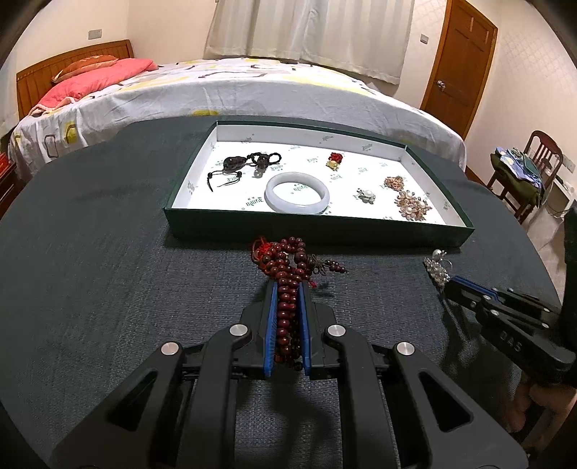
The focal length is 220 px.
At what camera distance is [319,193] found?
0.799 feet

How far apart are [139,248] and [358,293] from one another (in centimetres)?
19.0

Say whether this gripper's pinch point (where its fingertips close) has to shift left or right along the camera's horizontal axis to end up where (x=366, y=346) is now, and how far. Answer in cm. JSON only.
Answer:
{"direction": "right", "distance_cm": 2.7}

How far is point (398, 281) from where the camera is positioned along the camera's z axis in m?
0.178

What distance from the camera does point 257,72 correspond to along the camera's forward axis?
0.612 metres

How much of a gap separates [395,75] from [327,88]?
1651mm

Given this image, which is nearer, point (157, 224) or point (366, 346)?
point (366, 346)

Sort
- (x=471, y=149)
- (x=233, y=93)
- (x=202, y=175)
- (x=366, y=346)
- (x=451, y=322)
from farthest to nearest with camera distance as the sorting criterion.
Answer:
1. (x=471, y=149)
2. (x=233, y=93)
3. (x=202, y=175)
4. (x=451, y=322)
5. (x=366, y=346)

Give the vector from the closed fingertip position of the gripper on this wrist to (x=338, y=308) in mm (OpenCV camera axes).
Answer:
(37, 21, 24)

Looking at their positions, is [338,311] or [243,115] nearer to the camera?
[338,311]

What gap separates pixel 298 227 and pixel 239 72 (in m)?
0.725

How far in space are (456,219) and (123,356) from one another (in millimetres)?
367

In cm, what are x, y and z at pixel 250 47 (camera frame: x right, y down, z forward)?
(-30.1, -146.9, 128.8)

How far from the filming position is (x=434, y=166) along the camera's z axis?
0.412 metres

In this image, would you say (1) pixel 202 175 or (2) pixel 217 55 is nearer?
(1) pixel 202 175

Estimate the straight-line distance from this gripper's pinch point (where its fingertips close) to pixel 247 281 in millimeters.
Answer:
43

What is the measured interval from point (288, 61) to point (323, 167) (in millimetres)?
1699

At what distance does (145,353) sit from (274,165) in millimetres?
251

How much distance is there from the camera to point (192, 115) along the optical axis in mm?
478

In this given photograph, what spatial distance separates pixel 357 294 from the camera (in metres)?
0.165

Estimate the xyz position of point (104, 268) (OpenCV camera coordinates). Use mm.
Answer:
(-159, 31, 142)

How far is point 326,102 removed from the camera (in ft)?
1.608

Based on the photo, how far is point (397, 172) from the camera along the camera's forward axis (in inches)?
12.71

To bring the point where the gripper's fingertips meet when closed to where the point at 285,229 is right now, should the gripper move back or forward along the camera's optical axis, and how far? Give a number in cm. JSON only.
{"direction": "forward", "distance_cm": 4.5}

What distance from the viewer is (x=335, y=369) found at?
0.208ft

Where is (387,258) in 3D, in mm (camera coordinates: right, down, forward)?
(93, 24, 194)

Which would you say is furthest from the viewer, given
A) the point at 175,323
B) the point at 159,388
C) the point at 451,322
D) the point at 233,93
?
the point at 233,93
